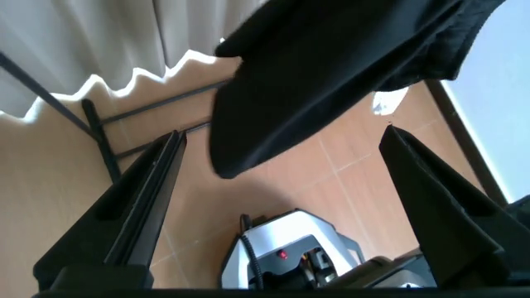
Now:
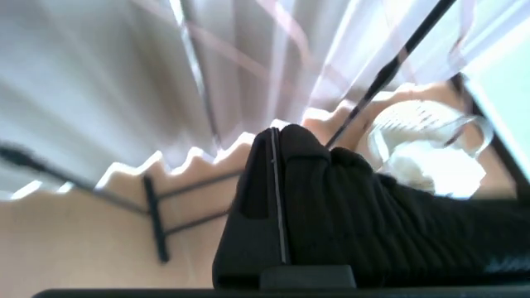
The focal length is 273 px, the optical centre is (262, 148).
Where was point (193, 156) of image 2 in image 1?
[139, 75]
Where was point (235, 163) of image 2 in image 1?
[184, 83]
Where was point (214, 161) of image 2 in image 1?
[161, 80]
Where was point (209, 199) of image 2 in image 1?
[161, 120]
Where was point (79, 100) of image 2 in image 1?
out of view
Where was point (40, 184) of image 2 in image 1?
out of view
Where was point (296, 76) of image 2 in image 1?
out of view
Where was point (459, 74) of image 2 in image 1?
out of view
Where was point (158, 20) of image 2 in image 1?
out of view
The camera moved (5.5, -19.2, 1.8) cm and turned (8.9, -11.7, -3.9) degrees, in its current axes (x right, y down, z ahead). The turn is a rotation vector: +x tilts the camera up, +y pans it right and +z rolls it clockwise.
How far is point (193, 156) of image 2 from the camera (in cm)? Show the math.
Match in image 1: (139, 75)
Lens distortion: small
Corrected for the turn = (139, 75) rotated by (-8.9, 11.7, 3.9) degrees = (207, 117)
Shift in y = 117 - 156 = -39 px
Pixels from centre = 117 - 148 = -31 px
Depth = (focal length * move down - pixels from centre * move ahead) / shift = (273 * (-19.2) - (-31) * 1.8) / (-39) = (-5241.6 - (-55.8)) / (-39) = -5185.8 / (-39) = 133.0 cm
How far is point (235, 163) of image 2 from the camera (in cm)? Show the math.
Match in image 1: (184, 83)
Lens distortion: small
Corrected for the turn = (184, 83) rotated by (-8.9, 11.7, 3.9) degrees = (246, 125)
Shift in y = 125 - 163 = -38 px
Pixels from centre = 125 - 148 = -23 px
Depth = (focal length * move down - pixels from centre * move ahead) / shift = (273 * (-19.2) - (-23) * 1.8) / (-38) = (-5241.6 - (-41.4)) / (-38) = -5200.2 / (-38) = 136.8 cm
